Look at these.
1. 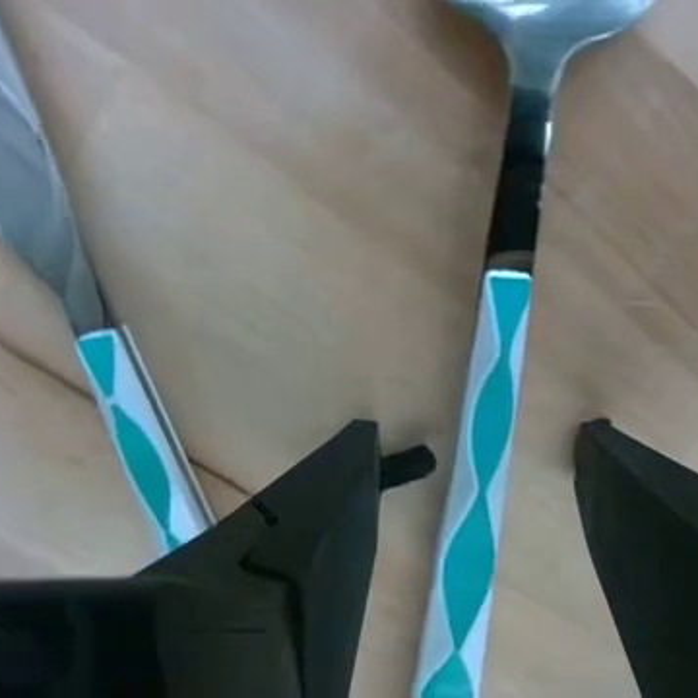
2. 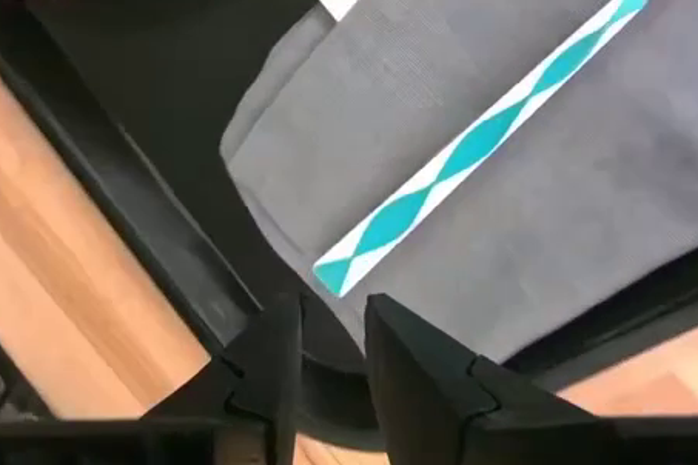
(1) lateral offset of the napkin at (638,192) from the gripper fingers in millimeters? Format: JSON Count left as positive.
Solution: {"left_mm": -86}
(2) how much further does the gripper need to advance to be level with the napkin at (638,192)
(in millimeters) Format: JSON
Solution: {"answer_mm": 40}
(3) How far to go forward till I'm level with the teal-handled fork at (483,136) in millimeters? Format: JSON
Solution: {"answer_mm": 55}
